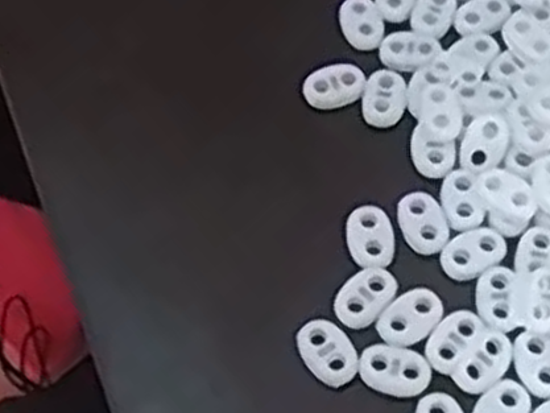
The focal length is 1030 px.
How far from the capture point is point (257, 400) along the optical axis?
1.055 feet

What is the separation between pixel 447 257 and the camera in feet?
1.105

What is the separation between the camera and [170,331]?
0.332m

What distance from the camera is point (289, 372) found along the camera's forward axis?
323mm

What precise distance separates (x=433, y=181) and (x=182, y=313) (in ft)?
0.314

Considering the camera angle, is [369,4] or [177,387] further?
[369,4]

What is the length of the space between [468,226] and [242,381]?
91mm

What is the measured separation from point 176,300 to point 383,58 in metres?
0.116

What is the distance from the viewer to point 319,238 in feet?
1.125

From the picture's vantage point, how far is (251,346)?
328mm

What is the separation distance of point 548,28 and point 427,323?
128mm

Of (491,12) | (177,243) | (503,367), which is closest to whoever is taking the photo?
(503,367)

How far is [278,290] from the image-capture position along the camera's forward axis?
33.6 cm

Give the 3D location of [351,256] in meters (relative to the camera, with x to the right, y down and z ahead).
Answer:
(0.025, 0.016, 0.337)

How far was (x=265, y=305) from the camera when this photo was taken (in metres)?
0.336

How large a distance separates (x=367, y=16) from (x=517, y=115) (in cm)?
7.0

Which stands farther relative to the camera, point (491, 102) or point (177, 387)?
point (491, 102)

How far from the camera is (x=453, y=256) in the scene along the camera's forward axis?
337 millimetres

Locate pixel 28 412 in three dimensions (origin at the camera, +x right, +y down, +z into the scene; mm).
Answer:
(-235, 197, 1004)

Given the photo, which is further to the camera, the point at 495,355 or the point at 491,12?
the point at 491,12

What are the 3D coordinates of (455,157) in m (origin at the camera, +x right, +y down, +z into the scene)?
(0.062, -0.017, 0.353)

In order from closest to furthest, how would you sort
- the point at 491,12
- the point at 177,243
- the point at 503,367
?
the point at 503,367 < the point at 177,243 < the point at 491,12
